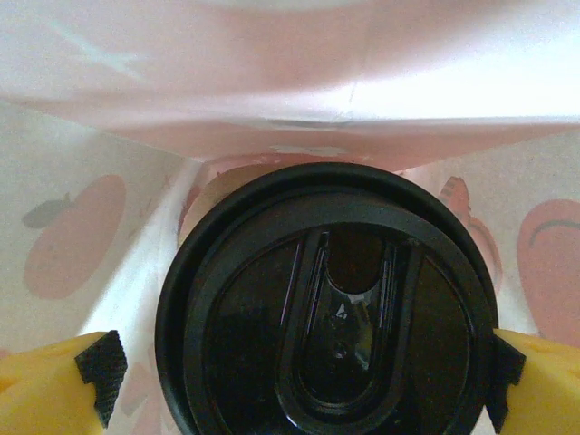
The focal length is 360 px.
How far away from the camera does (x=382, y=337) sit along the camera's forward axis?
0.095 metres

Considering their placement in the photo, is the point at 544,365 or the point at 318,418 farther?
the point at 318,418

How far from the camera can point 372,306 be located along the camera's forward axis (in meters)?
0.096

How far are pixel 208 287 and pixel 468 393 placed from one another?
72 mm

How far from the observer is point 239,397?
0.095 m

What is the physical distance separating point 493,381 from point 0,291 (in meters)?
0.189

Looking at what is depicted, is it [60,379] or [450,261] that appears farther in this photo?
[450,261]

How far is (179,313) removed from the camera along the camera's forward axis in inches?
4.10

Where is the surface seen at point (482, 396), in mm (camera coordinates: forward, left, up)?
(88, -48, -45)

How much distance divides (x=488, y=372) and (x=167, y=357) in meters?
0.086

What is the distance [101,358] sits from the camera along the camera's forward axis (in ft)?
0.280

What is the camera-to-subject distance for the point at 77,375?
0.077 meters

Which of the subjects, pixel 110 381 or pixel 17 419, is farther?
pixel 110 381

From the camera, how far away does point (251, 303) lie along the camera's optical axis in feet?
0.316

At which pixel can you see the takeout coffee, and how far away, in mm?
[331,308], 97 mm

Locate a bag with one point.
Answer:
(109,227)

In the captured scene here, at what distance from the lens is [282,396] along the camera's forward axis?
0.306 feet

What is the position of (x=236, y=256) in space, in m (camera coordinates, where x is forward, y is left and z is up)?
(0.093, 0.014, -0.010)
